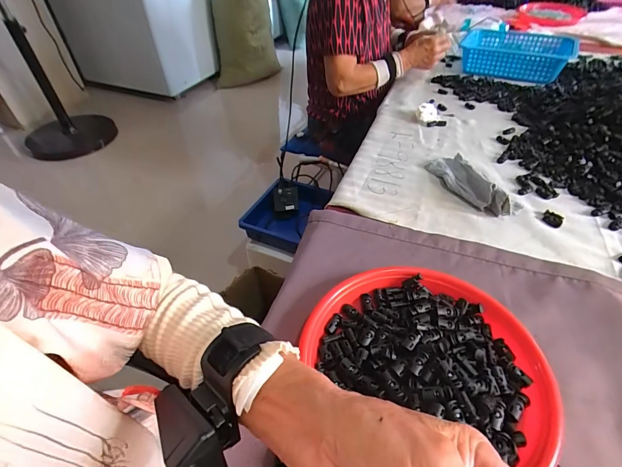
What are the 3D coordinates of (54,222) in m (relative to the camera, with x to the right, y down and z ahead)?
(-0.159, -0.007, 0.210)

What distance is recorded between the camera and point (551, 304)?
0.43 meters

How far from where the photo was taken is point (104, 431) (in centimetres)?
23.2

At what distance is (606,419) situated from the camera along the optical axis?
1.119 ft

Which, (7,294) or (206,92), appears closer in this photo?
(7,294)

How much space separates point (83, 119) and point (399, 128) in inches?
66.50

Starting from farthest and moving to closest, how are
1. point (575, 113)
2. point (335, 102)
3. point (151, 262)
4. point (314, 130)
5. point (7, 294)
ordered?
1. point (314, 130)
2. point (335, 102)
3. point (575, 113)
4. point (151, 262)
5. point (7, 294)

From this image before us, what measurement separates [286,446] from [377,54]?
1016mm

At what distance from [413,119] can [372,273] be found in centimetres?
51.6

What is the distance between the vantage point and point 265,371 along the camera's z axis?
0.21 metres

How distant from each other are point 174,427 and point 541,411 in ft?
1.12

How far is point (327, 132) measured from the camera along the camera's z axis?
1.10 meters

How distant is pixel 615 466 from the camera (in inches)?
12.34

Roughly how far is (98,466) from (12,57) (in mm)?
2018

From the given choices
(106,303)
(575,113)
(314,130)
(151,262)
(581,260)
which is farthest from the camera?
(314,130)

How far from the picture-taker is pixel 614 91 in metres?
0.72

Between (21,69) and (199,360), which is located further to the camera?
(21,69)

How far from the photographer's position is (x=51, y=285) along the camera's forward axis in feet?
0.67

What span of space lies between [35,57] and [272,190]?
4.503ft

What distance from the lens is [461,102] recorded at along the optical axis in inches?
35.10

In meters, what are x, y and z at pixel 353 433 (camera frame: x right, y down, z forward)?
(0.020, 0.094, 0.160)

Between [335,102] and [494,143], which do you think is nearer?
[494,143]

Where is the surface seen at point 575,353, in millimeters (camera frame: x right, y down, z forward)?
(301, 137, 388)
